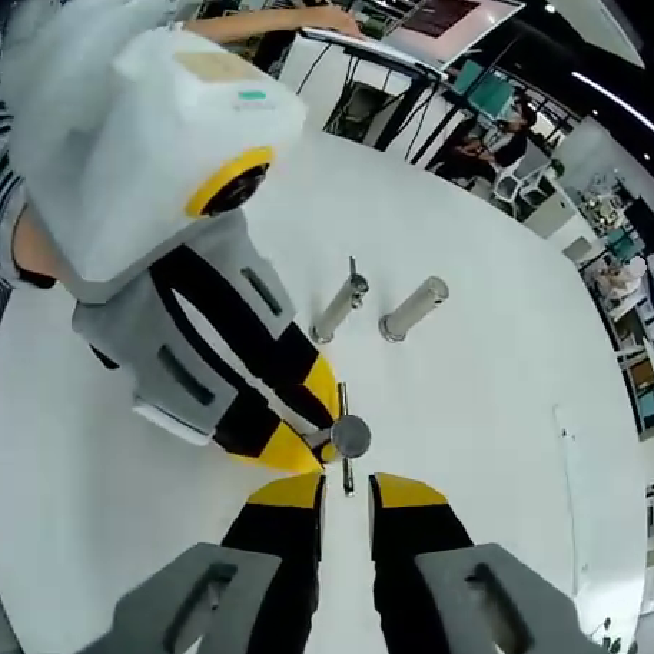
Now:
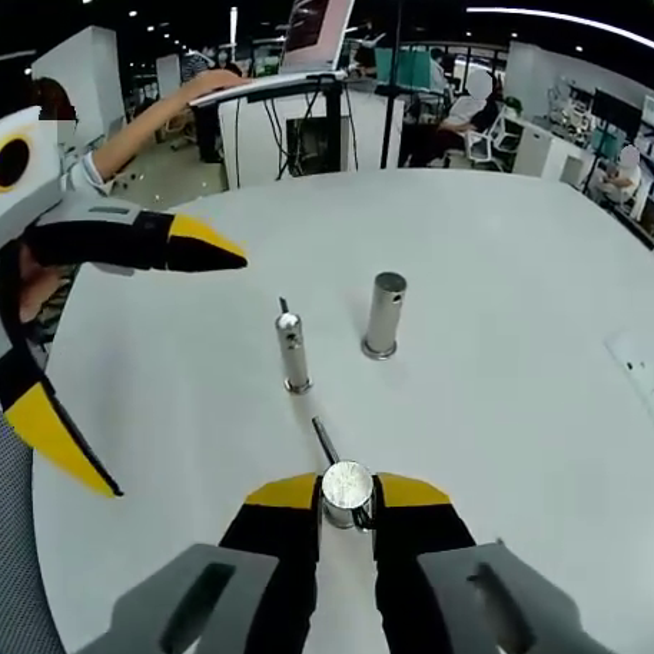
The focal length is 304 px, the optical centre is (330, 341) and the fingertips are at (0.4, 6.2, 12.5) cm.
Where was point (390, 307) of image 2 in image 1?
[425, 305]
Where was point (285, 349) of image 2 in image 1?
[342, 304]
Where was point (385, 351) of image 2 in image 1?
[396, 335]
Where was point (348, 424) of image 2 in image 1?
[354, 389]
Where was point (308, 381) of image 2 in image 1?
[332, 336]
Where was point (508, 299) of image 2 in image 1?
[497, 339]
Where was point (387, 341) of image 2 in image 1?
[402, 329]
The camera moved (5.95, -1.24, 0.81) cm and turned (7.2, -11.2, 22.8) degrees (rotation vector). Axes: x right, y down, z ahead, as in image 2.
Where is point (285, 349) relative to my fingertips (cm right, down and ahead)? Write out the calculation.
Same point in image 1: (342, 304)
Lens distortion: small
Corrected for the turn = (342, 304) rotated by (-7.2, 11.2, -22.8) degrees = (393, 327)
Disparity in x = 393 - 285 = 108 px
Pixels from centre = 393 - 330 = 63 px
Depth = (focal length · move right - pixels from centre · move ahead) / disparity = (304 · 5.95 - 63 · 0.81) / 108 = (1808.8 - 51.03) / 108 = 1757.77 / 108 = 16.3 cm
Right of the camera = (x - centre x) · depth / focal length = (285 - 330) · 16.3 / 304 = -2.4 cm
Down from the camera = (y - centre y) · depth / focal length = (349 - 341) · 16.3 / 304 = 0.4 cm
From the fingertips = (right, down, depth) - fingertips = (-2.4, 0.4, 16.3) - (0.4, 6.2, 12.5) = (-2.8, -5.8, 3.8) cm
Between the fingers? no
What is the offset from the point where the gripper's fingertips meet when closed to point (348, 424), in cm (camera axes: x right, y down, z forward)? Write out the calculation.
Same point in image 1: (354, 389)
Lens distortion: small
Corrected for the turn = (354, 389) rotated by (-7.2, 11.2, -22.8) degrees = (442, 405)
Disparity in x = 442 - 348 = 94 px
Pixels from centre = 442 - 330 = 112 px
Depth = (focal length · move right - pixels from centre · move ahead) / disparity = (304 · 5.95 - 112 · 0.81) / 94 = (1808.8 - 90.72) / 94 = 1718.08 / 94 = 18.3 cm
Right of the camera ≈ 1.1 cm
Down from the camera ≈ 5.2 cm
From the fingertips = (right, down, depth) - fingertips = (1.1, 5.2, 18.3) - (0.4, 6.2, 12.5) = (0.7, -1.0, 5.8) cm
Between the fingers? no
